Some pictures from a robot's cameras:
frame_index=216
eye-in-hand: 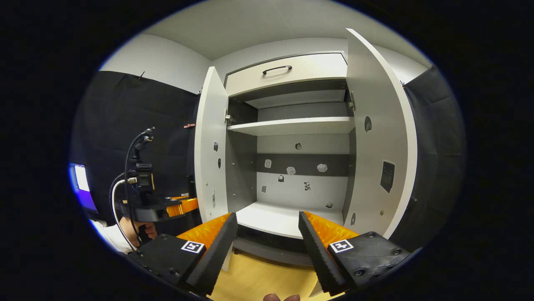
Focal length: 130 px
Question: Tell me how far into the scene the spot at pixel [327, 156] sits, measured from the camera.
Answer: ~52.6 cm

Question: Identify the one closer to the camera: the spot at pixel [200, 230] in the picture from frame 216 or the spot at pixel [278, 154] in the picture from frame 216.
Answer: The spot at pixel [200, 230] in the picture from frame 216

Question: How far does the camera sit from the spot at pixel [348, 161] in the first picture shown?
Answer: ~47.2 cm

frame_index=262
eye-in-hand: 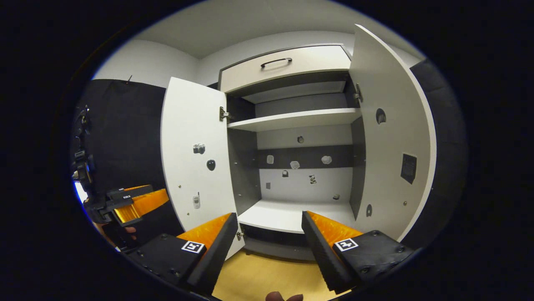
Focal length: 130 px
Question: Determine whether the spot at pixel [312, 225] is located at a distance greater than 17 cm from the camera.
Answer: No

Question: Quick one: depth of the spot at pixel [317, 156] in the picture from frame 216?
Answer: ~55.4 cm

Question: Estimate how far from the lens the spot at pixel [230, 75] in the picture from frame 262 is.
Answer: ~34.1 cm

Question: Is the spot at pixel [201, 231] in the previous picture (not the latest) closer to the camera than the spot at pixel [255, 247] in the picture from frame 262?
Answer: Yes

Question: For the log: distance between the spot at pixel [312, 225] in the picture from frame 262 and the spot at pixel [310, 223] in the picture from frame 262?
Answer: ~0.5 cm

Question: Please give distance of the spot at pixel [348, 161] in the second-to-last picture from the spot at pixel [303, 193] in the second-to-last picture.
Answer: ~28.2 cm

